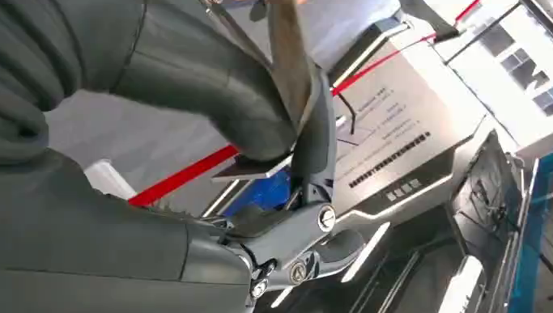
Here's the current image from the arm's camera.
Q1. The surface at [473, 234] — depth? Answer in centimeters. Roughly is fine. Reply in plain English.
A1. From the viewpoint of this photo, the surface at [473, 234] is 255 cm away.

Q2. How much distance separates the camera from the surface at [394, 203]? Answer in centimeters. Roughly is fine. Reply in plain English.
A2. The surface at [394, 203] lies at roughly 606 cm from the camera.

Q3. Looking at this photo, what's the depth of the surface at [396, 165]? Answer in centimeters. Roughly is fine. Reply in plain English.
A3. From the lens, the surface at [396, 165] is about 574 cm away.

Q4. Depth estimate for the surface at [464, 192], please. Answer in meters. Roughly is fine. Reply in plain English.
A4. Seen from the camera, the surface at [464, 192] lies at a depth of 2.58 m.

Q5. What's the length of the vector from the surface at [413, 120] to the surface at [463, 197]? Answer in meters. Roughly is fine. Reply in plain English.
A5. The surface at [413, 120] and the surface at [463, 197] are 2.93 m apart.

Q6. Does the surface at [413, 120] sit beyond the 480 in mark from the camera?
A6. nope

